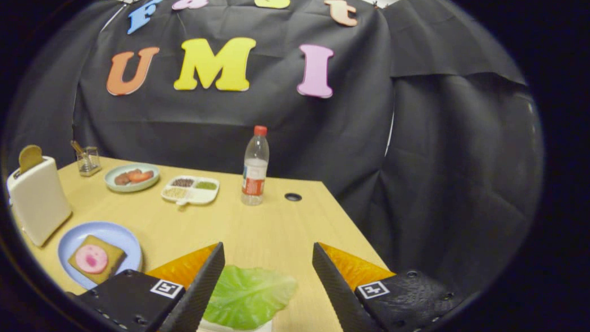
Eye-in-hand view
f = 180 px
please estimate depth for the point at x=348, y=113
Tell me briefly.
Roughly 80.2 centimetres from the viewpoint.

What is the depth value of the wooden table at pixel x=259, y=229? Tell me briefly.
Close to 37.8 centimetres.

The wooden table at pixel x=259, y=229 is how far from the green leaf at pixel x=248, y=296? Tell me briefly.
Best guess: 19.8 centimetres.

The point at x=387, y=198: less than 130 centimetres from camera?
yes

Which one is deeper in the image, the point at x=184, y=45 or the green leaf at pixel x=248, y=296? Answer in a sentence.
The point at x=184, y=45 is further.

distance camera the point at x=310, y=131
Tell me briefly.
80.6 centimetres.

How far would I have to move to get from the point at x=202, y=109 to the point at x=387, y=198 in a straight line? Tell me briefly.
About 99.3 centimetres, straight-line.

